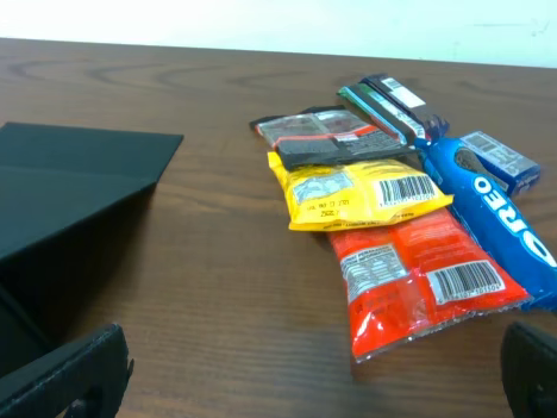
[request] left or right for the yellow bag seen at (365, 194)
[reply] Right.
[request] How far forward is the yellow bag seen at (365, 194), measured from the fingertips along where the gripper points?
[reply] 17.4 cm.
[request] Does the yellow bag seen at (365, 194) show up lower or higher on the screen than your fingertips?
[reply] Higher.
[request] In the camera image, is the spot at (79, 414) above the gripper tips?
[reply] No.
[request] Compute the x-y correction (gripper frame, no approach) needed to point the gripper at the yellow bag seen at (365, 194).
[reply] 3.8 cm to the right, 2.7 cm down.
